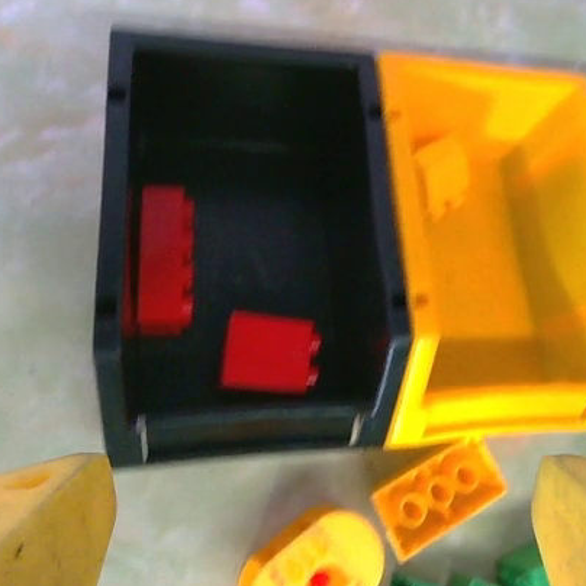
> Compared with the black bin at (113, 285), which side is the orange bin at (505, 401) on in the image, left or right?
right
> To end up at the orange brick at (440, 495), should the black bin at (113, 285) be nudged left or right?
right
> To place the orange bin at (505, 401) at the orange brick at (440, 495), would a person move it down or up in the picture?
down
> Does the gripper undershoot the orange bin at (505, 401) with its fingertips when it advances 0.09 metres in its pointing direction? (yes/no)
Yes
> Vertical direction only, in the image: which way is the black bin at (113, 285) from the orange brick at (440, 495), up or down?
up
